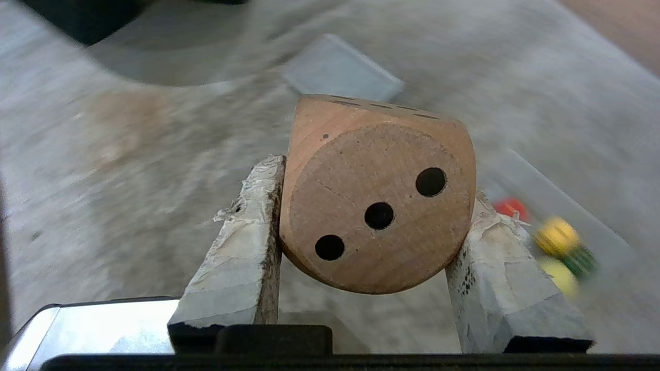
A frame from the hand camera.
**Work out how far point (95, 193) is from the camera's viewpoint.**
32.0 inches

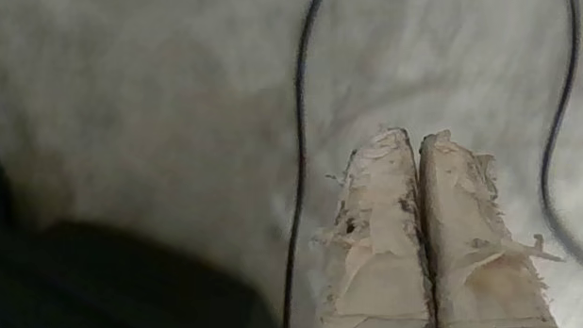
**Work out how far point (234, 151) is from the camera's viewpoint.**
19.8 inches

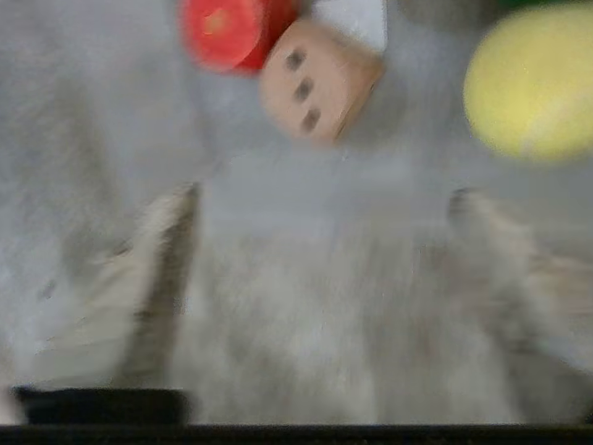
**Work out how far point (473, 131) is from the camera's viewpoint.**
8.8 inches

